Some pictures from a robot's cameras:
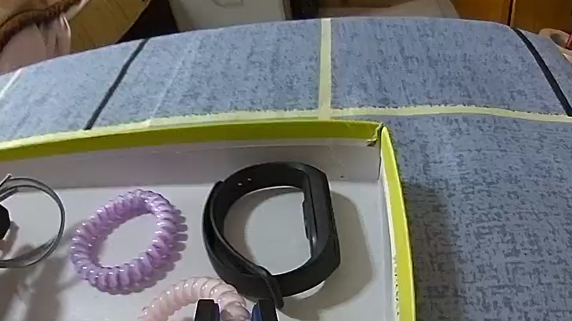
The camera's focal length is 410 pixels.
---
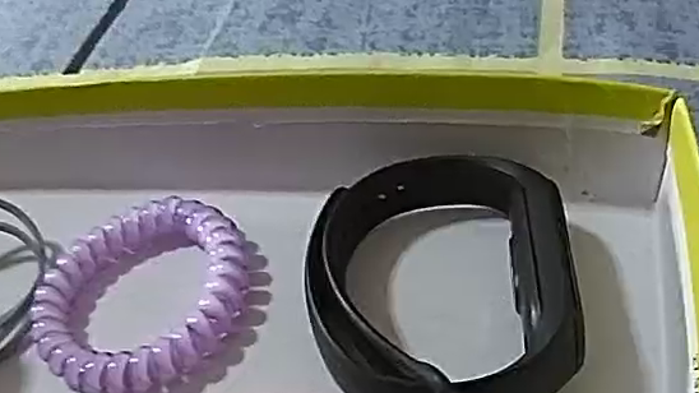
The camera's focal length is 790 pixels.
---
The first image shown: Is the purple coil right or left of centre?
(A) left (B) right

A

